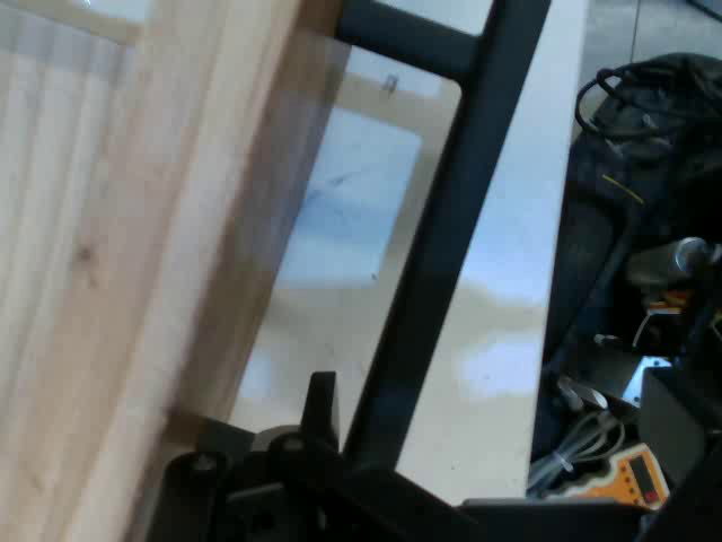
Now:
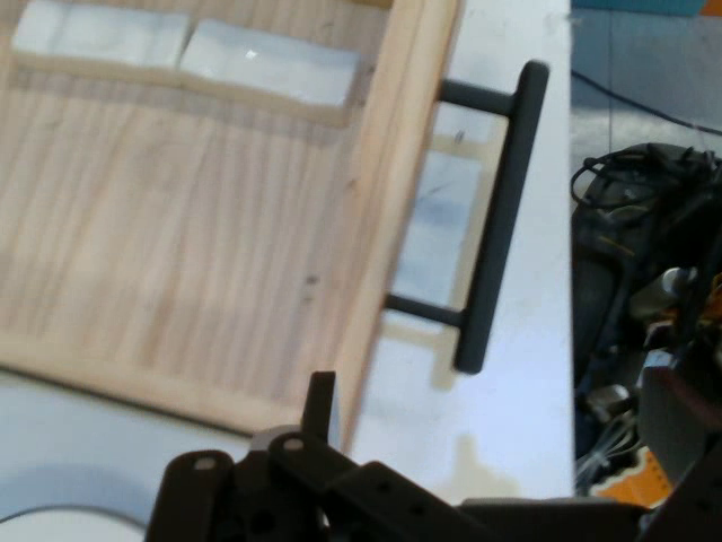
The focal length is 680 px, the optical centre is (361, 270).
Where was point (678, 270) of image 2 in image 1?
[699, 242]
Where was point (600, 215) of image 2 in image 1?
[608, 146]
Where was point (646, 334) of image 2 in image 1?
[644, 315]
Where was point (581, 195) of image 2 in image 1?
[587, 118]
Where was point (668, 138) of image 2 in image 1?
[708, 43]
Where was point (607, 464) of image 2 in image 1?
[571, 470]
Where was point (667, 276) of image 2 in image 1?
[682, 246]
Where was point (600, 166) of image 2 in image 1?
[616, 81]
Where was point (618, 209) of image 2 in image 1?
[632, 141]
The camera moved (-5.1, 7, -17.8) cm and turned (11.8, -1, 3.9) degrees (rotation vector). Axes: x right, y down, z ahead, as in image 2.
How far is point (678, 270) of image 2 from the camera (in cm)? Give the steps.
In image 1: (699, 242)
Lens distortion: small
Corrected for the turn = (699, 242) rotated by (-11.8, 1, -3.9) degrees = (719, 359)
Shift in y = 359 - 270 = 89 px
Pixels from centre = 359 - 270 = 89 px
Depth = (focal length * move down - pixels from centre * move ahead) / shift = (680 * 7 - 89 * (-17.8)) / 89 = (4760 - (-1584.2)) / 89 = 6344.2 / 89 = 71.3 cm
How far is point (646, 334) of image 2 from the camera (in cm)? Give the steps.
In image 1: (644, 315)
Lens distortion: small
Corrected for the turn = (644, 315) rotated by (-11.8, 1, -3.9) degrees = (675, 440)
Shift in y = 440 - 334 = 106 px
Pixels from centre = 440 - 270 = 170 px
Depth = (focal length * move down - pixels from centre * move ahead) / shift = (680 * 7 - 170 * (-17.8)) / 106 = (4760 - (-3026)) / 106 = 7786 / 106 = 73.5 cm
